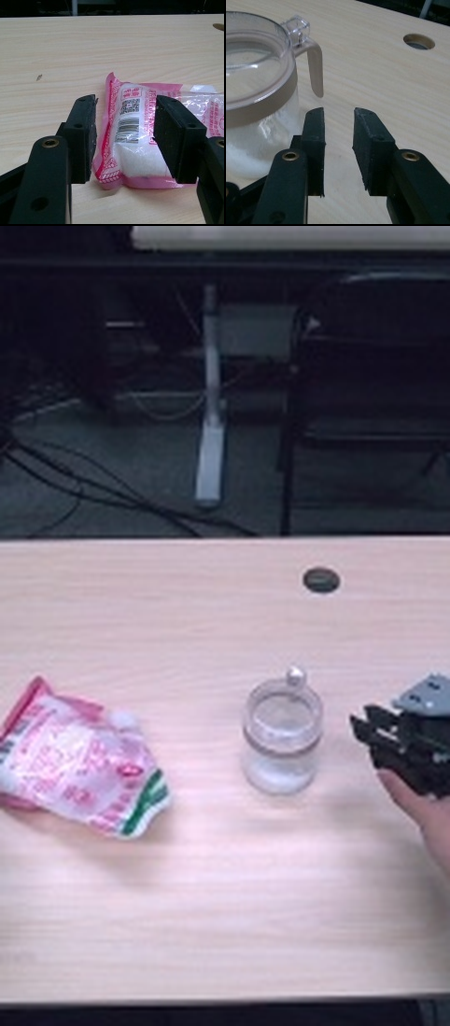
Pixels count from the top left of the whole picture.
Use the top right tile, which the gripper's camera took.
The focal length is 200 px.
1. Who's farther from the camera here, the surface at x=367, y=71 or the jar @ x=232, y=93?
the surface at x=367, y=71
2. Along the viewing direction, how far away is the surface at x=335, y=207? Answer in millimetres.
161mm
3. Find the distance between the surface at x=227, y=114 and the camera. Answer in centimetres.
10.3cm
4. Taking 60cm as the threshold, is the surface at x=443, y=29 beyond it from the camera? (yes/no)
no
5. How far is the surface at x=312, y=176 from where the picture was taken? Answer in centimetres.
7.6cm
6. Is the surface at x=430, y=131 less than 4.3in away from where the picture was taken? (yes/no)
no
